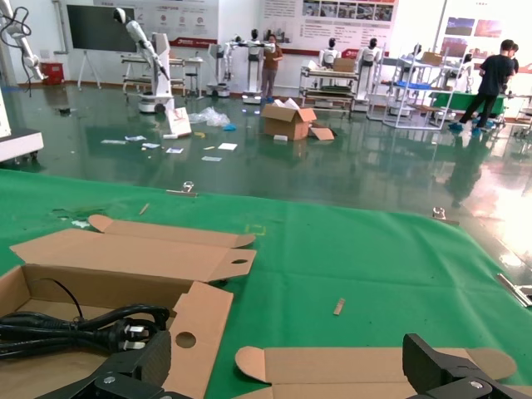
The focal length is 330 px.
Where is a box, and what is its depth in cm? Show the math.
Pixel: (283, 120)
Endpoints: (264, 121), (308, 125)
Size in the image = √((308 − 264)² + (125 − 121)²) = 44 px
Real size ≈ 55.9 cm
Distance = focal length × real size / size in the image = 330 × 55.9 / 44 = 419.2 cm
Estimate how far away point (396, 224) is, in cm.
68.0
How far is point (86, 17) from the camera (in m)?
5.242
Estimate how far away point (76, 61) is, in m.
5.574
